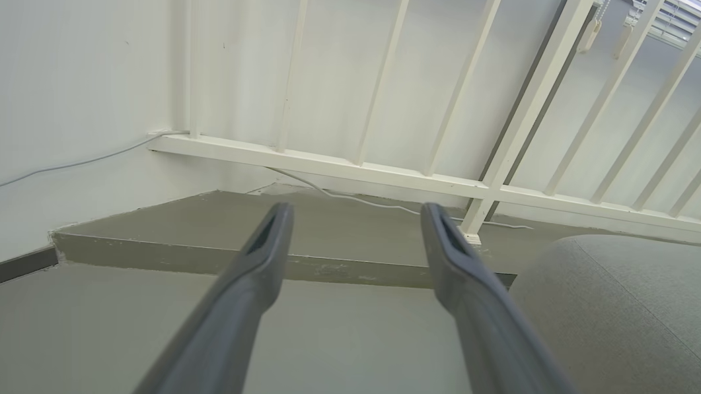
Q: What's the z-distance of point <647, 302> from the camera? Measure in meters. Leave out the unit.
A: 0.447
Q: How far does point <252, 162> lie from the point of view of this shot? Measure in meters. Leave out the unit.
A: 0.718
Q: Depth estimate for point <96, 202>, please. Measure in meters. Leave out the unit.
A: 0.627
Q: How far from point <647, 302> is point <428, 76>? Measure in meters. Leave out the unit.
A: 0.705
